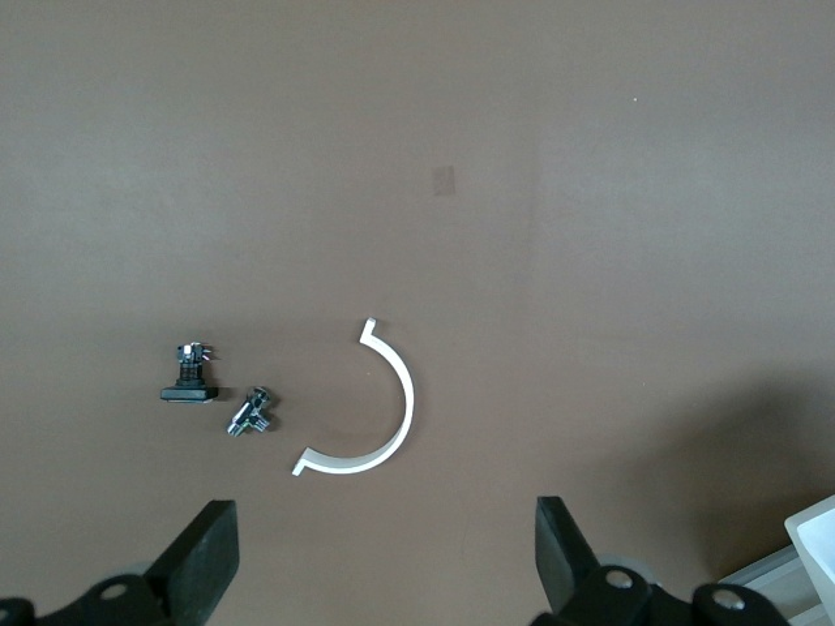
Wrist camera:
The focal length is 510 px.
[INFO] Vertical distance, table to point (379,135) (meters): 0.000
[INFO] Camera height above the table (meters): 0.549
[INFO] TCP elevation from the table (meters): 0.395
